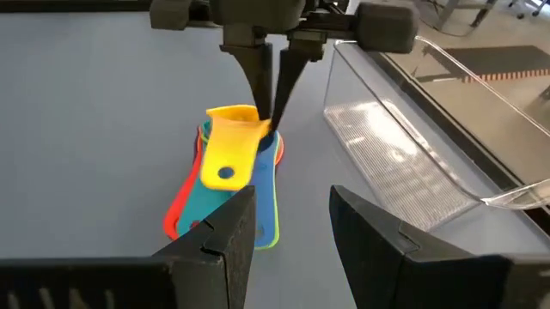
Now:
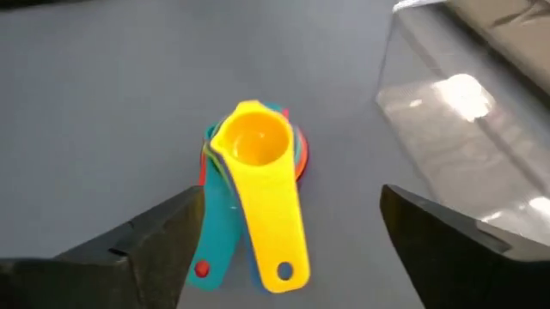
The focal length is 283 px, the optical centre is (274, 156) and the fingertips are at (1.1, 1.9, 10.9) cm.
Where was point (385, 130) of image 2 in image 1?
[330, 136]
